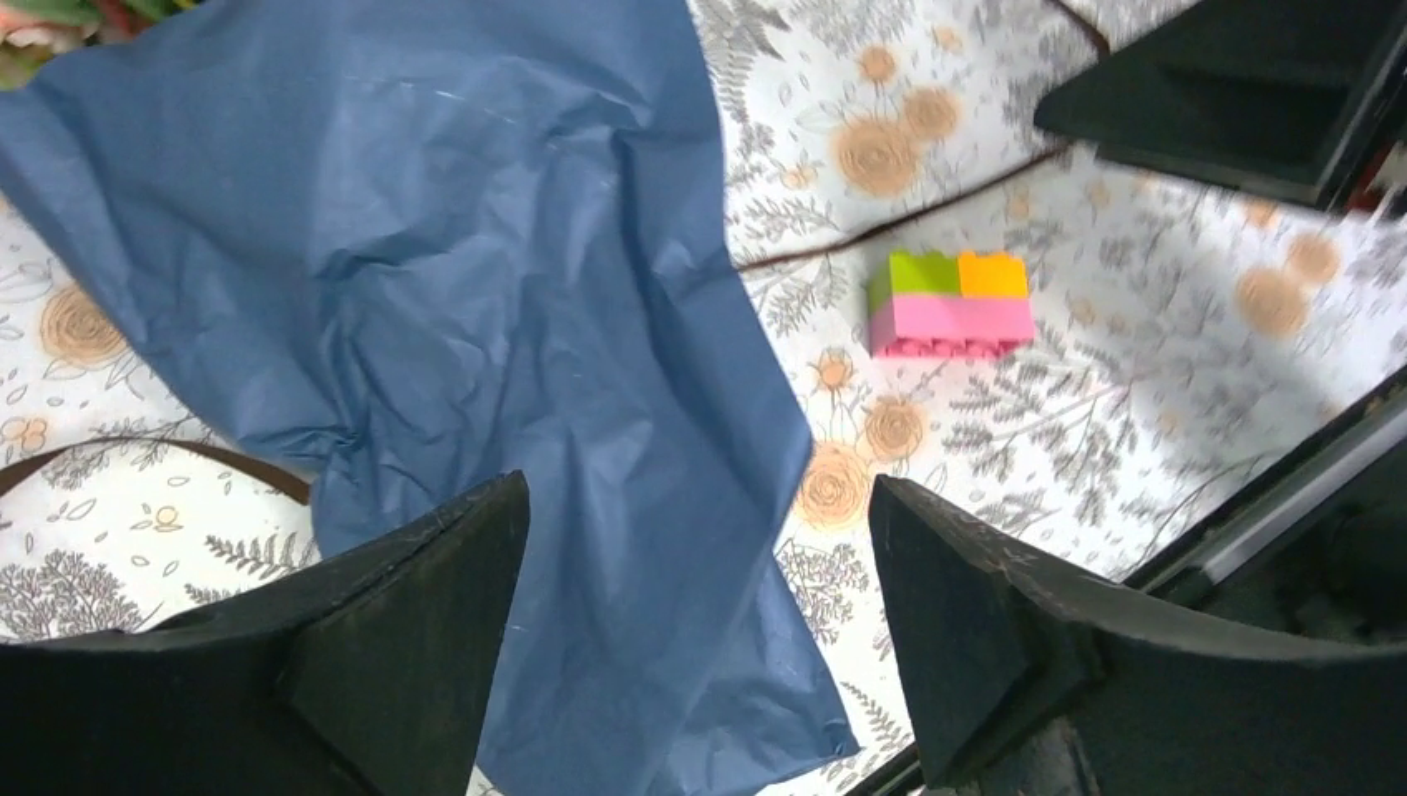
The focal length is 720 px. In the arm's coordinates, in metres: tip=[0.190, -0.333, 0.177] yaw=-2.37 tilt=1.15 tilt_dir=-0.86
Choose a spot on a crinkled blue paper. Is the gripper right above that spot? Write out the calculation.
Crinkled blue paper: at (374, 199)
Where the gripper would land: (665, 531)
Gap right in the image ≈ -0.100 m
Gap up in the image ≈ 0.108 m
Image right, in the arm's axes = (cos(yaw), sin(yaw)) = (cos(-2.37), sin(-2.37)) = (-0.717, -0.697)
Image up, in the arm's axes = (-sin(yaw), cos(yaw)) = (0.697, -0.717)
Move = gap right × image right + gap up × image up = -0.100 × (-0.717, -0.697) + 0.108 × (0.697, -0.717) = (0.147, -0.008) m
New position = tip + move = (0.190, -0.333) + (0.147, -0.008) = (0.337, -0.341) m
Length of the move = √(0.147² + (-0.008)²) = 0.147 m
Lined up (within 0.02 m)? 0.147 ≥ 0.02, so no
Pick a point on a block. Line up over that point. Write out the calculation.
Block: at (989, 272)
Where the gripper would land: (665, 531)
Gap right in the image ≈ 0.147 m
Gap up in the image ≈ 0.121 m
Image right, in the arm's axes = (cos(yaw), sin(yaw)) = (cos(-2.37), sin(-2.37)) = (-0.717, -0.697)
Image up, in the arm's axes = (-sin(yaw), cos(yaw)) = (0.697, -0.717)
Move = gap right × image right + gap up × image up = 0.147 × (-0.717, -0.697) + 0.121 × (0.697, -0.717) = (-0.021, -0.189) m
New position = tip + move = (0.190, -0.333) + (-0.021, -0.189) = (0.169, -0.522) m
Length of the move = √((-0.021)² + (-0.189)²) = 0.190 m
Lined up already (within 0.02 m)? 0.190 ≥ 0.02, so no
